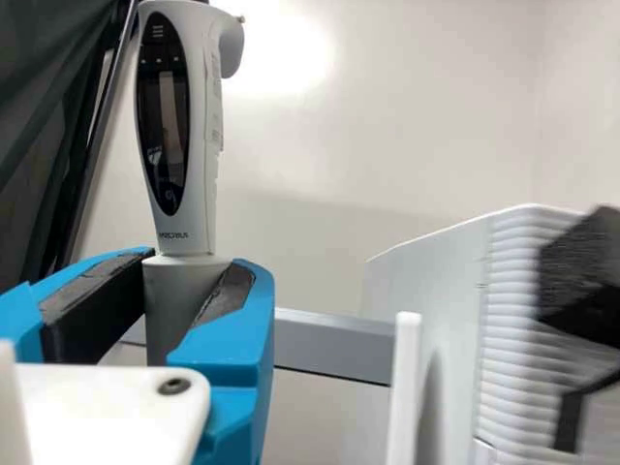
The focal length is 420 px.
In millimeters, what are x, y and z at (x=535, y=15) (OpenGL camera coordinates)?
(582, 565, -1106)

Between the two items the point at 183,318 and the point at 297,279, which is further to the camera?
the point at 297,279

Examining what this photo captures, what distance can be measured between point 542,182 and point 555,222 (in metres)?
0.782

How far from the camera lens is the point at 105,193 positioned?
1.163 m

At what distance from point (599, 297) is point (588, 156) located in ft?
2.465

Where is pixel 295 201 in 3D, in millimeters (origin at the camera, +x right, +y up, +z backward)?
(-36, 85, -1107)

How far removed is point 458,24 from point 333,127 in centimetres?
42.4

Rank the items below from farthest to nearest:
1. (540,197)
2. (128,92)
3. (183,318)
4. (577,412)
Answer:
(128,92) → (540,197) → (577,412) → (183,318)

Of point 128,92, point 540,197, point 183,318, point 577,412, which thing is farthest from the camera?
point 128,92

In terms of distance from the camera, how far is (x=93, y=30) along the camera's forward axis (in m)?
1.112

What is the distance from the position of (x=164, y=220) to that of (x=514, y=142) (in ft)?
3.608

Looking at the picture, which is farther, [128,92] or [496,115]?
[128,92]

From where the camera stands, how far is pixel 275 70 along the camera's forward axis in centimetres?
118.5

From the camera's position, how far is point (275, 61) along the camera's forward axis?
1.188 metres

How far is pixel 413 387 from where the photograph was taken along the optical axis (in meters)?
0.329

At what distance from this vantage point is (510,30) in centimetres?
110.8

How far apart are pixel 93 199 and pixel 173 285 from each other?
46.59 inches

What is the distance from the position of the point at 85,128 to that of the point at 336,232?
2.416 feet

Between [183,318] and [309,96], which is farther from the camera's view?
[309,96]

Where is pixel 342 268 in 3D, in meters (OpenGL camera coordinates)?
(0.081, -0.088, -1.040)

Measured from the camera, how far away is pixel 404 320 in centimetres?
35.5

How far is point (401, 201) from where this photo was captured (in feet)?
3.492

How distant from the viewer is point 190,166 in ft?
0.400
